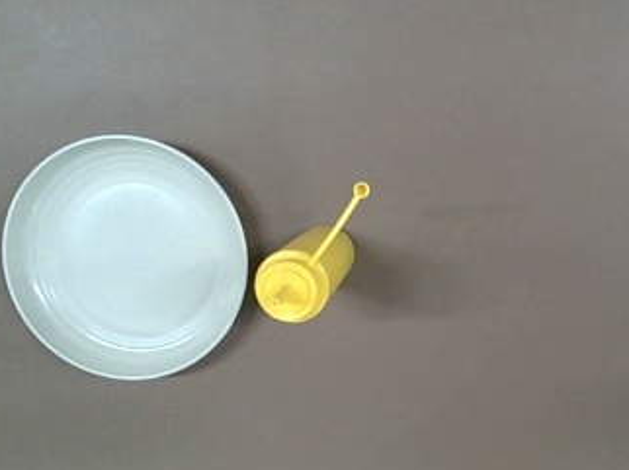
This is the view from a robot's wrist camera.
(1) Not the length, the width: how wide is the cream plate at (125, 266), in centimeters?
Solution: 19.7
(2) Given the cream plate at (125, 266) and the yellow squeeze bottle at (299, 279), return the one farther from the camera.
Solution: cream plate
